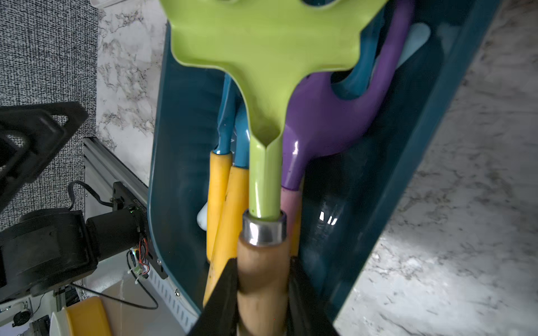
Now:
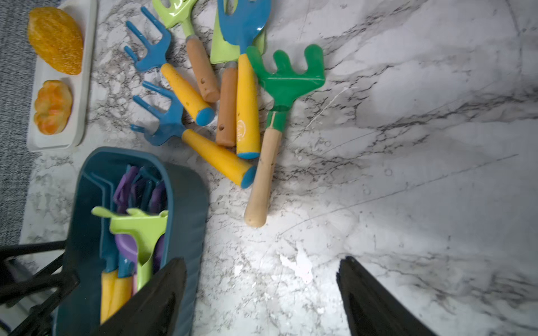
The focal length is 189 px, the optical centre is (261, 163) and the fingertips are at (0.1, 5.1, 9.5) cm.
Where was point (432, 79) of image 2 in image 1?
out of view
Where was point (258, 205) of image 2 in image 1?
out of view
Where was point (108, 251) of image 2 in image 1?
[224, 122]
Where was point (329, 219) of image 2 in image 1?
out of view
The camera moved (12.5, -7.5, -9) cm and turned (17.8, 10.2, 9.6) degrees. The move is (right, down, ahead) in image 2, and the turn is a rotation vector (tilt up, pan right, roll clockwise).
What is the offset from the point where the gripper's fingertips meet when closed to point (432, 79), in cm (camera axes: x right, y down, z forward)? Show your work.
In image 1: out of view, so can't triangulate
Depth ≈ 15.3 cm
Right of the camera ≈ 13.9 cm
Down from the camera ≈ -6.3 cm
From the fingertips = (right, down, depth) − fingertips = (13.9, -6.3, 15.3) − (0.1, 5.1, 9.5) = (13.8, -11.4, 5.8) cm
Would the fingertips close on that exact spot? no
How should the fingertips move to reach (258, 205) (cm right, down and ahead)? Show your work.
In image 1: out of view, so can't triangulate
Depth ≈ 17.6 cm
Right of the camera ≈ -0.3 cm
Down from the camera ≈ 3.7 cm
From the fingertips = (right, down, depth) − fingertips = (-0.3, 3.7, 17.6) − (0.1, 5.1, 9.5) = (-0.4, -1.4, 8.1) cm
Would the fingertips close on that exact spot? no
